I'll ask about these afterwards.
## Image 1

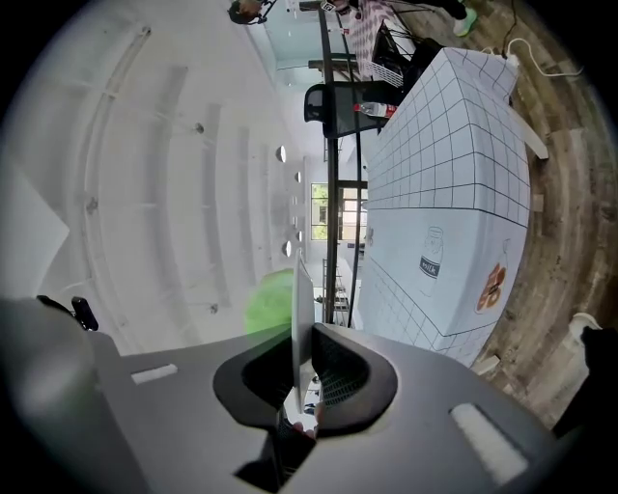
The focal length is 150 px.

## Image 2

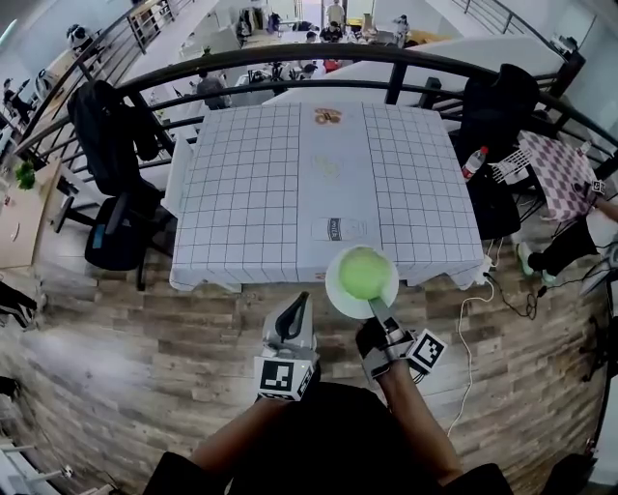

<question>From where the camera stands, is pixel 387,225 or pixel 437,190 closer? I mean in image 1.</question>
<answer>pixel 437,190</answer>
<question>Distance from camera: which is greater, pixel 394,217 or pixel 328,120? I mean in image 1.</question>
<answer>pixel 328,120</answer>
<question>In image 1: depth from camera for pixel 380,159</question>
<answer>66.9 centimeters</answer>
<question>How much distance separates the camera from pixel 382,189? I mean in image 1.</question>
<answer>68.4 centimeters</answer>
